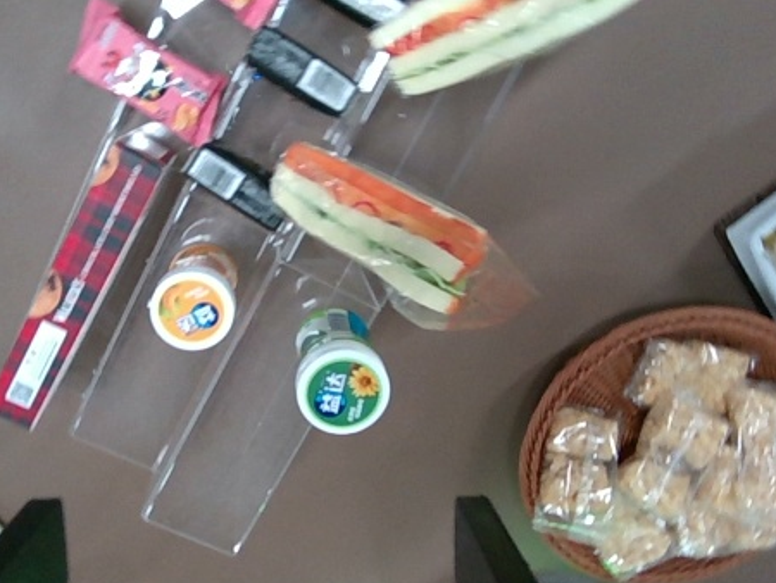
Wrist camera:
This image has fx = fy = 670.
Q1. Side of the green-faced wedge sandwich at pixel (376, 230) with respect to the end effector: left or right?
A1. Right

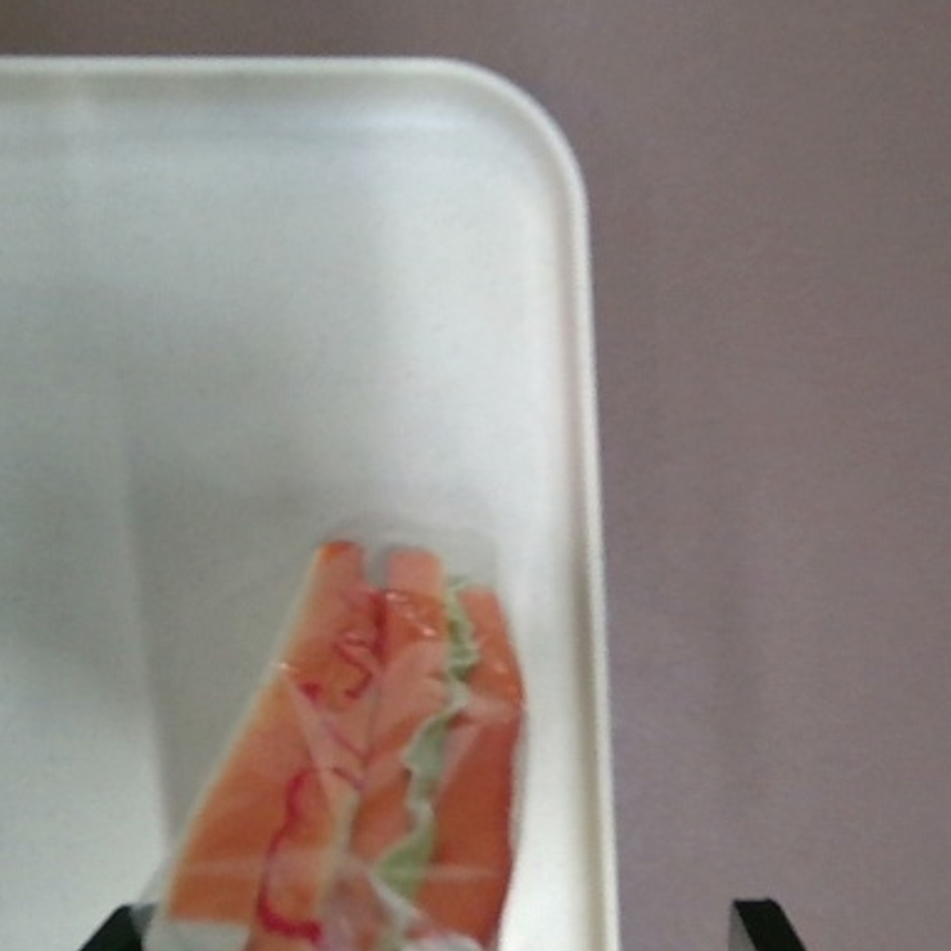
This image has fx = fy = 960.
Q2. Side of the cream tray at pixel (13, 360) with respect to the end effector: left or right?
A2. Left

